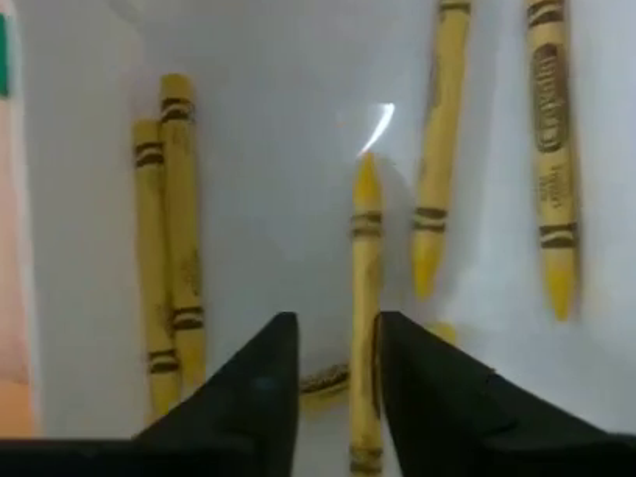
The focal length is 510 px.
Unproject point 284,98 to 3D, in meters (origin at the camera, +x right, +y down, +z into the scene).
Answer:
(-0.010, -0.041, 0.151)

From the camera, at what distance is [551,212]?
0.455ft

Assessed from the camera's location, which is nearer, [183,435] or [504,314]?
[183,435]

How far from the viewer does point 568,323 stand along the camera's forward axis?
14.2cm

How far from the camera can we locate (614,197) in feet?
0.463

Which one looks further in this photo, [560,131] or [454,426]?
[560,131]

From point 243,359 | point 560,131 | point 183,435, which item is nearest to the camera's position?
point 183,435

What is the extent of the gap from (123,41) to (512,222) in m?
0.127

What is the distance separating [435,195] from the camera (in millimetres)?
143

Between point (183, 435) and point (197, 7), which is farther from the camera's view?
point (197, 7)

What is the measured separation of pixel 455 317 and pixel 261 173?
7.0cm

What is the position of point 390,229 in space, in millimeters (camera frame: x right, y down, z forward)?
(21, -2, 148)

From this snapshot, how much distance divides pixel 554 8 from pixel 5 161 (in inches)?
6.65

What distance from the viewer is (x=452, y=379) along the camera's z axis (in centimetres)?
7.4

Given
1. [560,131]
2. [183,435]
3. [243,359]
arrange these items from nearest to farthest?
[183,435] < [243,359] < [560,131]

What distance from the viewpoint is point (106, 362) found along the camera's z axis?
148 mm

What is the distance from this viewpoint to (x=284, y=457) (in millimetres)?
72

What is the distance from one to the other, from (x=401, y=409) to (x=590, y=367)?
78mm

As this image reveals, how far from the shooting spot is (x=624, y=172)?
0.141 metres

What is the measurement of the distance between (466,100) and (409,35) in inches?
0.99

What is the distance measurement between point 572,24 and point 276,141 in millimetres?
88

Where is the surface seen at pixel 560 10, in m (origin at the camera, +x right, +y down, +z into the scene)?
(0.064, -0.061, 0.138)

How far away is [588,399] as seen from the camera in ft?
0.472
